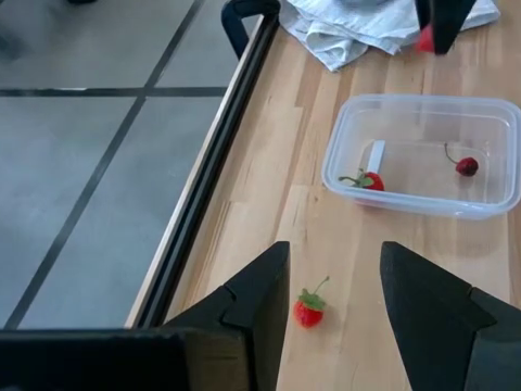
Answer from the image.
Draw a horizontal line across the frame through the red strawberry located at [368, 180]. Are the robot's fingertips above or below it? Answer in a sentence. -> In the frame, the robot's fingertips are below the red strawberry located at [368, 180].
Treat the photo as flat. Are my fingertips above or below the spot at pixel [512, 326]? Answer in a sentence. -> In the photo, the fingertips are above the spot at pixel [512, 326].
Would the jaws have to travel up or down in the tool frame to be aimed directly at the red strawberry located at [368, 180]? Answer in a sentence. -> It's down.
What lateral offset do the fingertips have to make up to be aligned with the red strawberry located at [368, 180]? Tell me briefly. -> Around 50 mm right.
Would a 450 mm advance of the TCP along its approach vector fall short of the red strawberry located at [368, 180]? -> No.
